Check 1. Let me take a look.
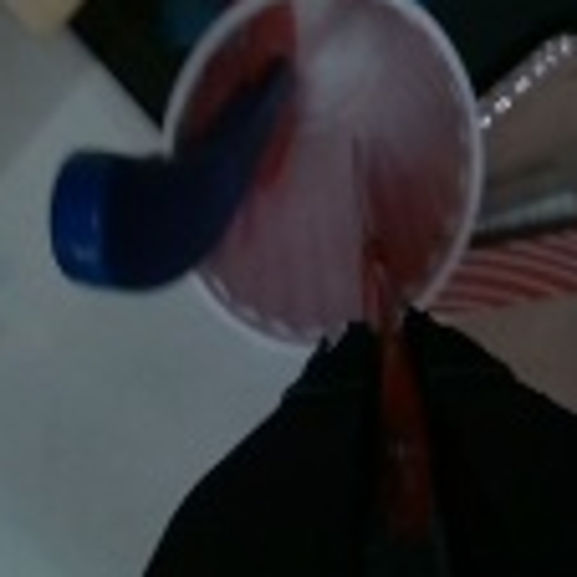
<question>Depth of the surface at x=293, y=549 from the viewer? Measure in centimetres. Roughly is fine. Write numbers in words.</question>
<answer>Eight centimetres.</answer>
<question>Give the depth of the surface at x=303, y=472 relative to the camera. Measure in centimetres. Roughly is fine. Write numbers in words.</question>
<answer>Nine centimetres.</answer>
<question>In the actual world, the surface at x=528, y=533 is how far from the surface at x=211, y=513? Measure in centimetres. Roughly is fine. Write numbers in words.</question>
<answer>Three centimetres.</answer>
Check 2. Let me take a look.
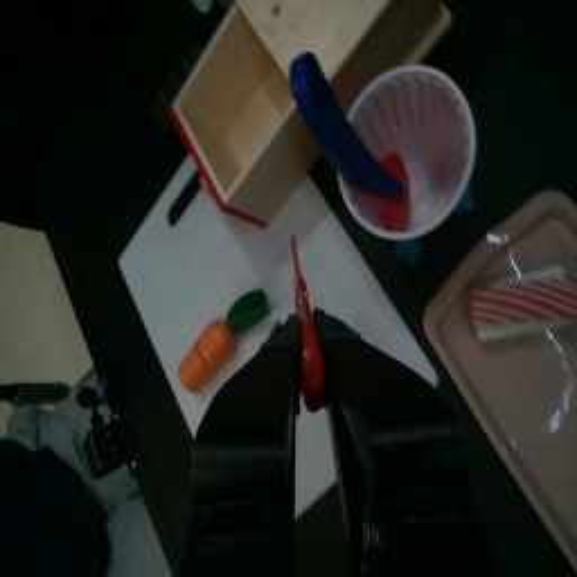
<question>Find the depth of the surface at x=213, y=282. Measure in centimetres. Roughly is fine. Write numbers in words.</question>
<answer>Forty-five centimetres.</answer>
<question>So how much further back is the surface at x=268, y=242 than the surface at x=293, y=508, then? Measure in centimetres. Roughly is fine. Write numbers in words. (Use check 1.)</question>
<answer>Twenty centimetres.</answer>
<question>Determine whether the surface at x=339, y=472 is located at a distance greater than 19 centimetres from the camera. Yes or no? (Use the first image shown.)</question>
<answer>No.</answer>
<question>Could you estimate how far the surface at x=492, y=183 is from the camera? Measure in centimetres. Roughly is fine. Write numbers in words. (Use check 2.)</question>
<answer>Thirty-five centimetres.</answer>
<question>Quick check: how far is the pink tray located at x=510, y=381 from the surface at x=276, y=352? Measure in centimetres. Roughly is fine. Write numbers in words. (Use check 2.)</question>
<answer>Thirty-two centimetres.</answer>
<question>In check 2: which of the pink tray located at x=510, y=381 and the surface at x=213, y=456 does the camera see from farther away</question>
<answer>The pink tray located at x=510, y=381.</answer>
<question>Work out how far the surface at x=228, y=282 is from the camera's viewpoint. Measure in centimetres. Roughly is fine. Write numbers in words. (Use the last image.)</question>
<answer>Forty-five centimetres.</answer>
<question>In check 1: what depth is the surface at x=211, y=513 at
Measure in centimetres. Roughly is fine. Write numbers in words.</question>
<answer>Nine centimetres.</answer>
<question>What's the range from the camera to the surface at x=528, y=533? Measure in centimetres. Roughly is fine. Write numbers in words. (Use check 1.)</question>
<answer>Eight centimetres.</answer>
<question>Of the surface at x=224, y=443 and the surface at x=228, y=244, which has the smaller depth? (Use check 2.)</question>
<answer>The surface at x=224, y=443.</answer>
